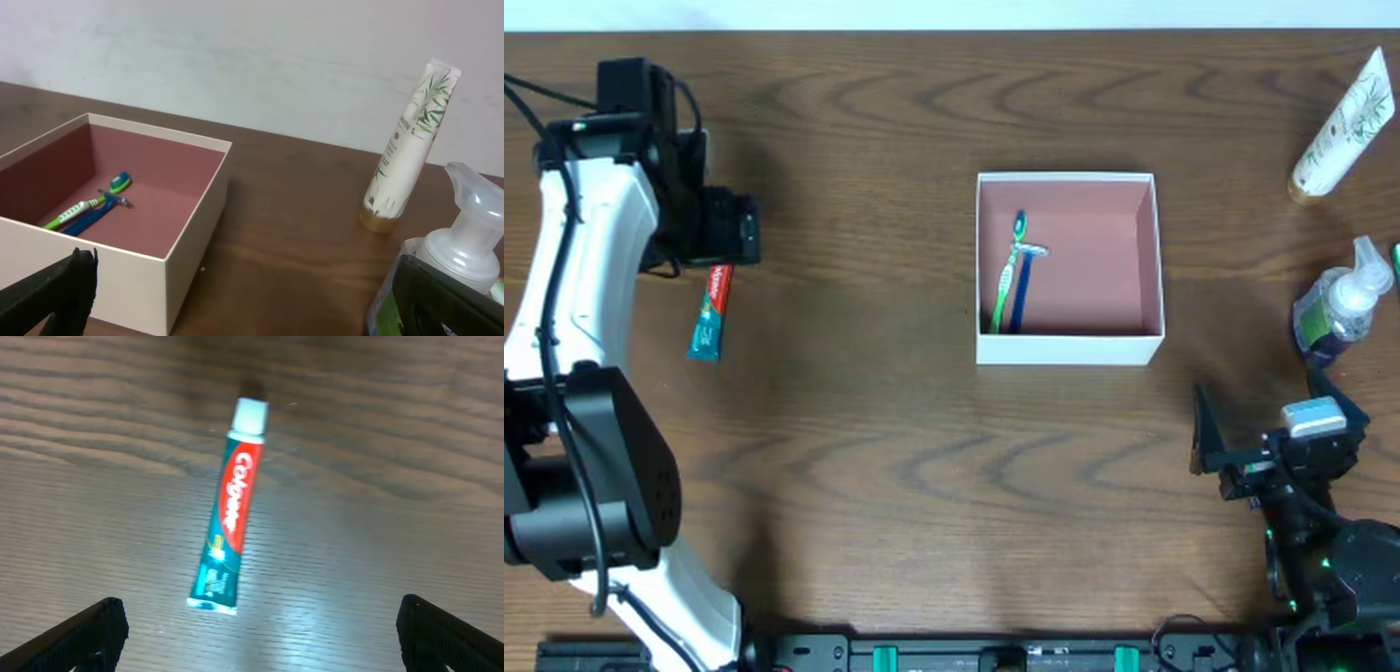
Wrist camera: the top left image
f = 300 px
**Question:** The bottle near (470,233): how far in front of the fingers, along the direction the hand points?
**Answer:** Looks like 74 mm.

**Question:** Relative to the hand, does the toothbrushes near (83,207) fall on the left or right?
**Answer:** left

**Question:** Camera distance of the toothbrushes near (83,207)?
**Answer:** Around 336 mm.

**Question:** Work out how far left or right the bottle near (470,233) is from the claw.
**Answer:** My estimate is 134 mm right.

